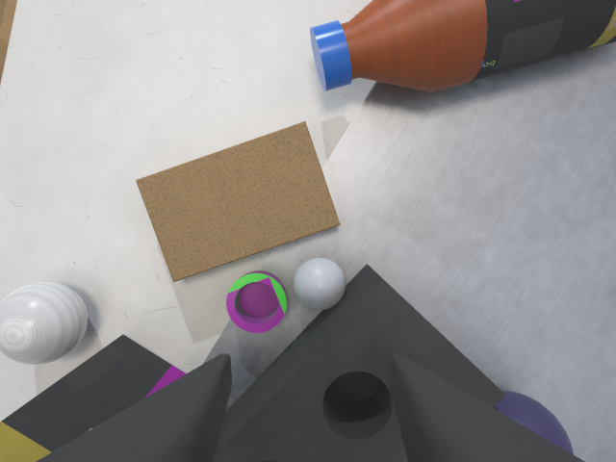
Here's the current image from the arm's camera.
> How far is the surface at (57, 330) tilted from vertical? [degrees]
40°
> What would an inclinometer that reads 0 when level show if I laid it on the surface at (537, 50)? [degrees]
65°
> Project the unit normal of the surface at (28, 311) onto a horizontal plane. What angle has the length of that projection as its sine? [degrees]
35°
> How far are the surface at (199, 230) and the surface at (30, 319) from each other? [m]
0.09 metres
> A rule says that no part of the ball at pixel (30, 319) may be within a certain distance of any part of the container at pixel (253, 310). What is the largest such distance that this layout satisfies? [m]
0.08 metres
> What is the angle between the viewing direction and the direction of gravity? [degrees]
4°
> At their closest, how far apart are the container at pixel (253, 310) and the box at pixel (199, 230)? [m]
0.01 metres
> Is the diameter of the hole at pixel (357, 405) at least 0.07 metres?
no
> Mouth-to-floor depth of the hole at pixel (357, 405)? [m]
0.03 metres
